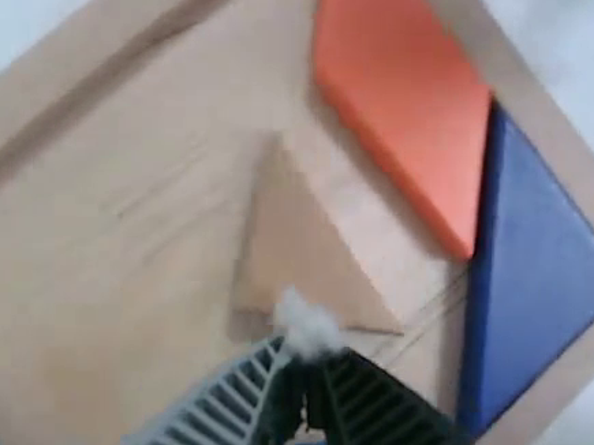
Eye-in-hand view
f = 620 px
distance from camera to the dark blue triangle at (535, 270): 5.1 in
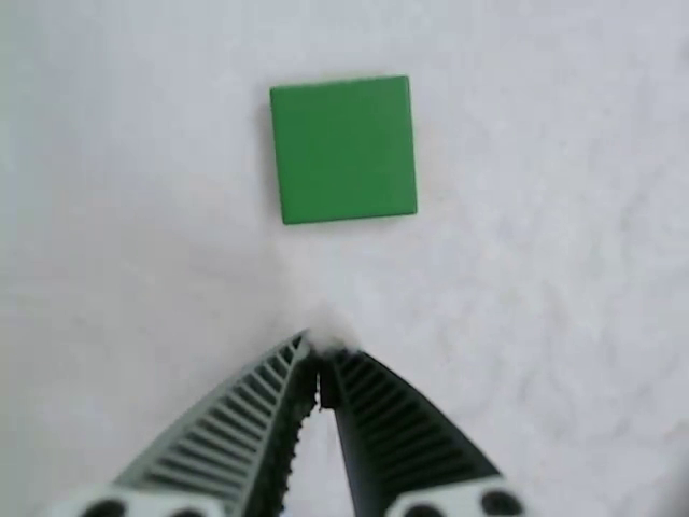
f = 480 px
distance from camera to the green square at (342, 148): 4.8 in
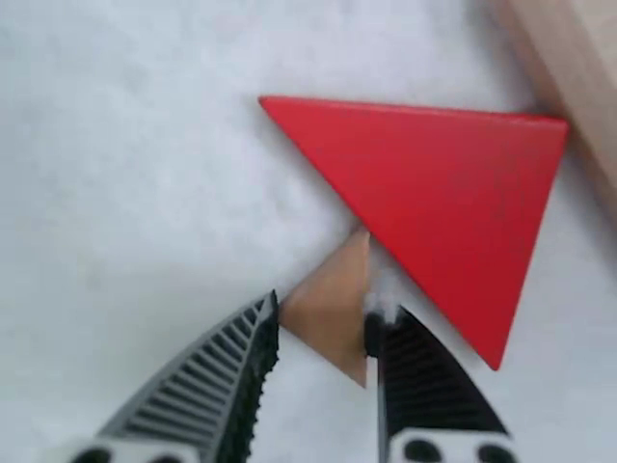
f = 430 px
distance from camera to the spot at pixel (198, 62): 3.9 in
